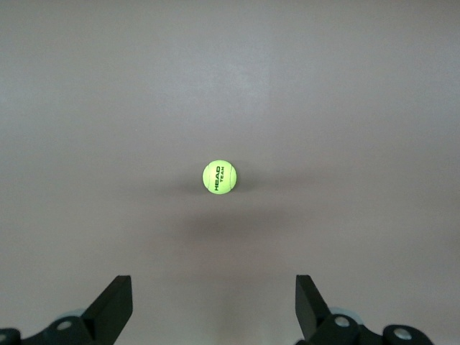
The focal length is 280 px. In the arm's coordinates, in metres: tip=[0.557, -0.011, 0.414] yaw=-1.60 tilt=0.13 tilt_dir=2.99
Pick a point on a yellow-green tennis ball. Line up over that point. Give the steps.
Yellow-green tennis ball: at (219, 174)
Spot straight below the gripper: (229, 165)
Error right in the image ≈ -0.019 m
Error up in the image ≈ -0.014 m
Image right, in the arm's axes = (cos(yaw), sin(yaw)) = (cos(-1.60), sin(-1.60)) = (-0.029, -1.000)
Image up, in the arm's axes = (-sin(yaw), cos(yaw)) = (1.000, -0.029)
Move = error right × image right + error up × image up = -0.019 × (-0.029, -1.000) + (-0.014) × (1.000, -0.029) = (-0.013, 0.019) m
New position = tip + move = (0.557, -0.011) + (-0.013, 0.019) = (0.544, 0.008) m
Length of the move = √((-0.013)² + 0.019²) = 0.023 m
Lined up before moving (within 0.02 m)? 0.023 ≥ 0.02, so no
